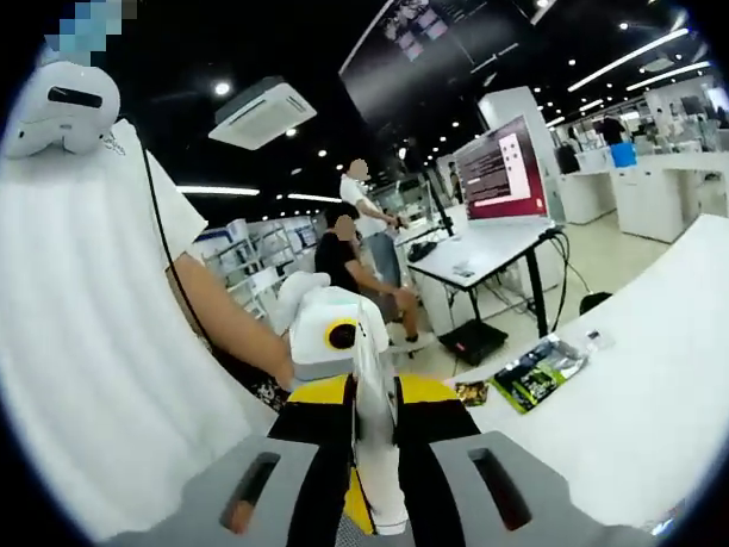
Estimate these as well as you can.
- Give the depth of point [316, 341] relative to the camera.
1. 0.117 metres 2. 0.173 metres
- 2
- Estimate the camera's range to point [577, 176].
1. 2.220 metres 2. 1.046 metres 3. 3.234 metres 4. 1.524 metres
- 1
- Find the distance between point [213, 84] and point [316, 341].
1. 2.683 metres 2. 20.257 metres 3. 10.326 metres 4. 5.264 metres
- 1
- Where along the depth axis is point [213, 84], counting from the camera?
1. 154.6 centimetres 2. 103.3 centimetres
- 1
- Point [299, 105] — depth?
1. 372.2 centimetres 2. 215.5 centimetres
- 2
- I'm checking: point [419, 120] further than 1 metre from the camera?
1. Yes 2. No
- 2
